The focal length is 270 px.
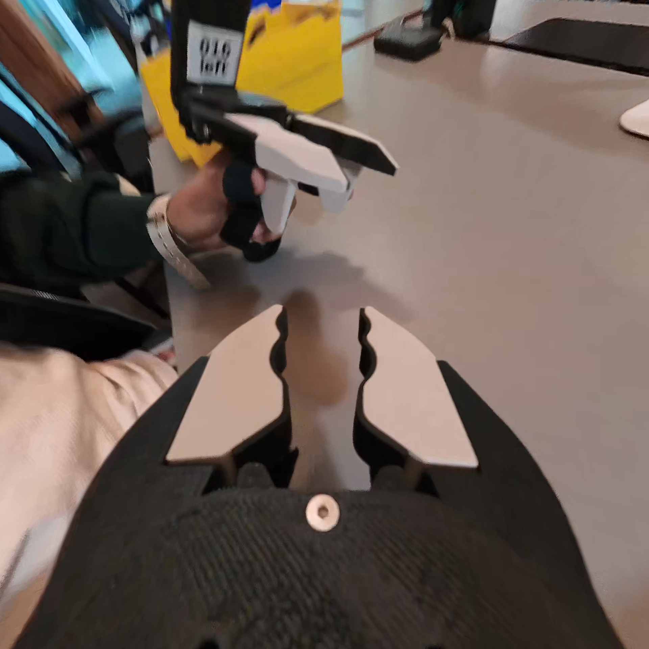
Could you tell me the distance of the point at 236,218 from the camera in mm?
198

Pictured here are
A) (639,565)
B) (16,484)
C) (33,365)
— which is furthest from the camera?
(33,365)

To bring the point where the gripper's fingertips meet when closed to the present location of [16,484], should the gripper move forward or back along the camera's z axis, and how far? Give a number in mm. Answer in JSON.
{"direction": "forward", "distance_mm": 19}

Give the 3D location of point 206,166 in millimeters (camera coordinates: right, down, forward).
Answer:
(-89, -119, 204)

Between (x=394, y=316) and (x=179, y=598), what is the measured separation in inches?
7.79

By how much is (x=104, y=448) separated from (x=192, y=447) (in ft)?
0.66

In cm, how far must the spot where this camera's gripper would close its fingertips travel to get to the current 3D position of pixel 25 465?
21.3

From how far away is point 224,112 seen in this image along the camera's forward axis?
0.17 meters

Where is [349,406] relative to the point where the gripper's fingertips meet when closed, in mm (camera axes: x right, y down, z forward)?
(17, 63, 41)

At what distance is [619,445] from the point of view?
0.14 metres

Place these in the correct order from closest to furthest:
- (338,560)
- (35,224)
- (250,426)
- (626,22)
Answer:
(338,560), (250,426), (35,224), (626,22)

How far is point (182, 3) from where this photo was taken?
0.535 feet

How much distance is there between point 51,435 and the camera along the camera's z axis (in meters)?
0.19

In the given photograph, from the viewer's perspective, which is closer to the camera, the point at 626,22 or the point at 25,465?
the point at 25,465

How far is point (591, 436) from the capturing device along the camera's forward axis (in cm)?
14.8

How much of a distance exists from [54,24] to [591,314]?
261.08 inches

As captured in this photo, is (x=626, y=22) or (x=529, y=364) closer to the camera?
(x=529, y=364)

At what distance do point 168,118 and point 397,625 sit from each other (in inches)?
19.59

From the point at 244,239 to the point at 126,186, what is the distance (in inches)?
8.27

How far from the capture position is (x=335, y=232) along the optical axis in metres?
0.28

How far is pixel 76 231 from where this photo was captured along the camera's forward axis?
0.26m

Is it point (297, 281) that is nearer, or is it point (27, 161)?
point (297, 281)

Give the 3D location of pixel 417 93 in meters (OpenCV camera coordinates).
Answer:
(0.139, -0.344, 0.406)

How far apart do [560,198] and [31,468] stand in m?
0.45

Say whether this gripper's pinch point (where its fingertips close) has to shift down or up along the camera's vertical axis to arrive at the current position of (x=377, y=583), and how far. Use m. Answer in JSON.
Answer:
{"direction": "down", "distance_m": 0.047}

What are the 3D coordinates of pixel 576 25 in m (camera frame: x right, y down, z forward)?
(0.374, -0.443, 0.404)

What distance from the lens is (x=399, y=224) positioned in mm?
269
